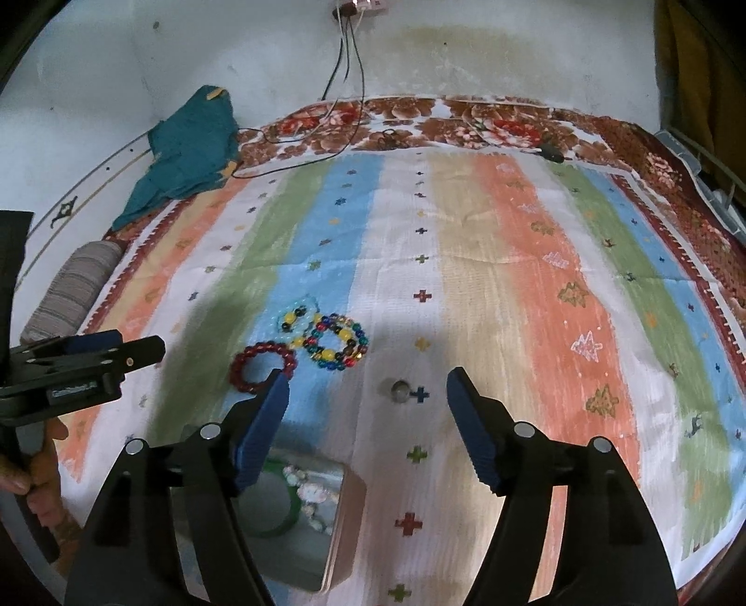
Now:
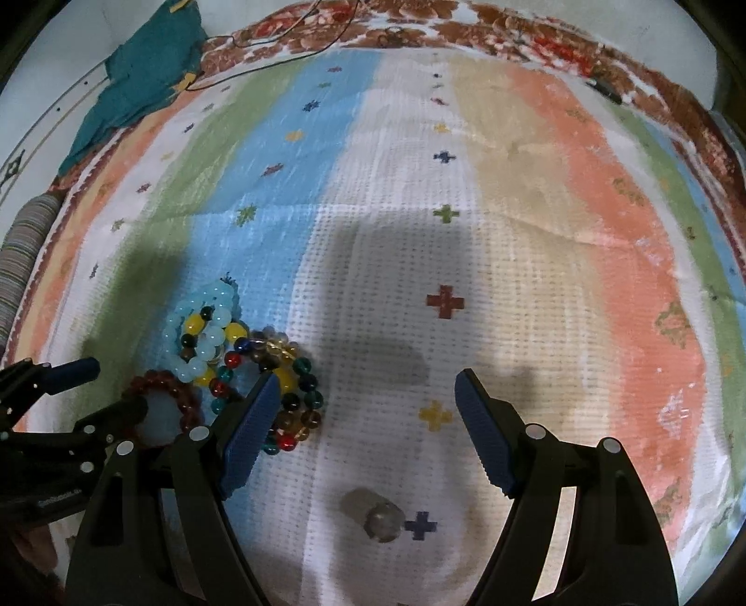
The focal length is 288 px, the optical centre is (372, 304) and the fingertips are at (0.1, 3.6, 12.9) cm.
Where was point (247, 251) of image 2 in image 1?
[319, 283]
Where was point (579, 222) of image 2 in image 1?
[499, 253]
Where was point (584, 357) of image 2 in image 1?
[498, 312]
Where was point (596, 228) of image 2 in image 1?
[510, 254]
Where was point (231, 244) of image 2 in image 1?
[307, 281]
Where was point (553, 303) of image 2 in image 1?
[478, 291]
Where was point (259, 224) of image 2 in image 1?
[324, 270]
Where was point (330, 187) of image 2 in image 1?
[362, 250]
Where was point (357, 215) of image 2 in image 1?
[378, 263]
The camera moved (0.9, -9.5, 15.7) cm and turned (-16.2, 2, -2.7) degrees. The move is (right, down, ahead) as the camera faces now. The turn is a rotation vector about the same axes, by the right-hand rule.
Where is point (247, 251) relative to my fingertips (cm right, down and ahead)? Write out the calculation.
In image 1: (319, 283)
Lens distortion: too large to triangulate
Depth ≈ 17.9 cm
Right of the camera ≈ -8.4 cm
Down from the camera ≈ -3.6 cm
From the fingertips = (right, down, depth) - fingertips = (-8.4, -3.6, 17.9) - (0.1, 3.6, 12.9) = (-8.5, -7.2, 5.0) cm
Between the fingers? no
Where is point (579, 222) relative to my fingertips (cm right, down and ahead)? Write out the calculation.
In image 1: (499, 253)
Lens distortion: too large to triangulate
Depth ≈ 16.4 cm
Right of the camera ≈ 15.1 cm
Down from the camera ≈ -6.1 cm
From the fingertips = (right, down, depth) - fingertips = (15.1, -6.1, 16.4) - (0.1, 3.6, 12.9) = (15.0, -9.7, 3.5) cm
Between the fingers? no
